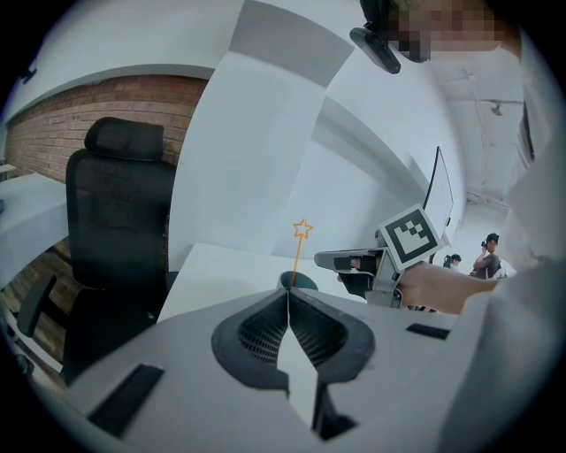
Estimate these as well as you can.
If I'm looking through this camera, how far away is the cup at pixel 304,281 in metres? Approx. 0.262m.
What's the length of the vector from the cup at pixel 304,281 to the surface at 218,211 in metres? Approx. 0.365m.
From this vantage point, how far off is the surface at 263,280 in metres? Approx. 0.388m.
